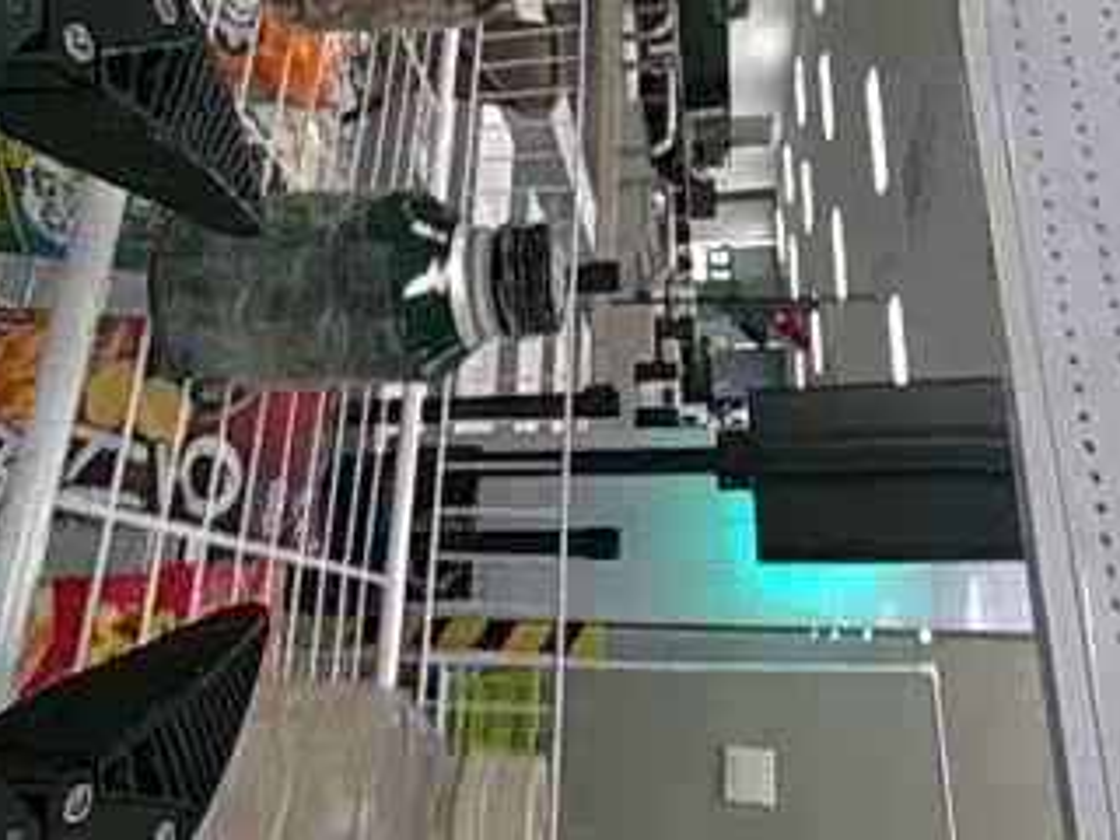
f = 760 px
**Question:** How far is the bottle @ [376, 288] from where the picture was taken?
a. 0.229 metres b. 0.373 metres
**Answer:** a. 0.229 metres

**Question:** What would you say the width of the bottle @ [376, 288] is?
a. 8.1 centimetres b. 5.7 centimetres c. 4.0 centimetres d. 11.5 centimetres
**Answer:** b. 5.7 centimetres

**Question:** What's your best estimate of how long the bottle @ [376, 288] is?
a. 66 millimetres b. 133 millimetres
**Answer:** b. 133 millimetres

